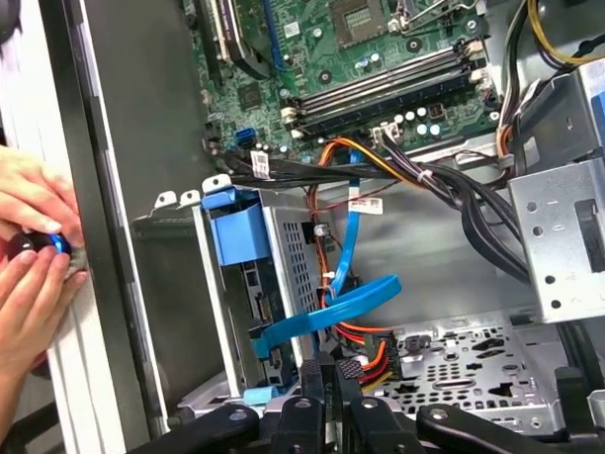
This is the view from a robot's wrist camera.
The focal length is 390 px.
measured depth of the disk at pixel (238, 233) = 0.21 meters
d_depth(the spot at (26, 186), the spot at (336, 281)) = 0.14 meters
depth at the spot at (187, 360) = 0.26 meters
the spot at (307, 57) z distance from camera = 0.34 meters
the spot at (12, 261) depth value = 0.40 meters
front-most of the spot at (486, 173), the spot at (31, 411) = The spot at (486, 173)
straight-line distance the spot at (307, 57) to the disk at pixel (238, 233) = 0.20 meters
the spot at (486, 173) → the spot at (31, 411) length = 0.86 meters
